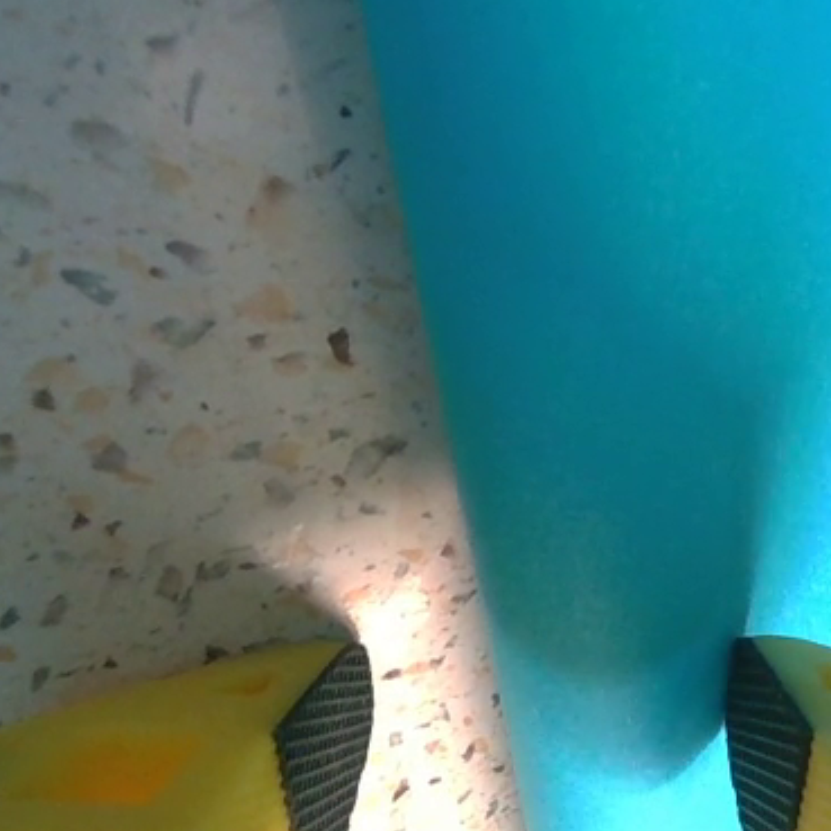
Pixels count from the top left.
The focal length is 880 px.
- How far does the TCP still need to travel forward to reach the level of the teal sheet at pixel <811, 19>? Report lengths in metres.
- 0.014 metres
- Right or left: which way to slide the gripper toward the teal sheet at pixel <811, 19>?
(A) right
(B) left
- (A) right
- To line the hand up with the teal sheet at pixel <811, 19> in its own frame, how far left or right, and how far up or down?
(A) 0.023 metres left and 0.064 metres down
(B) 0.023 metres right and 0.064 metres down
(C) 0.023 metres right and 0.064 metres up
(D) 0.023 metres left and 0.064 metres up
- (C) 0.023 metres right and 0.064 metres up
